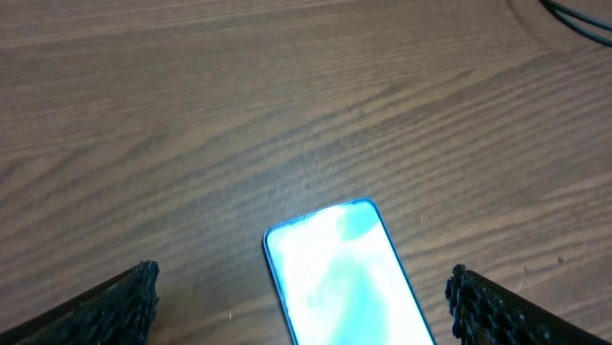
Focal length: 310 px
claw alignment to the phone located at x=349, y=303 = Right by 3 centimetres, down by 7 centimetres.
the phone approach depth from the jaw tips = 5 centimetres.
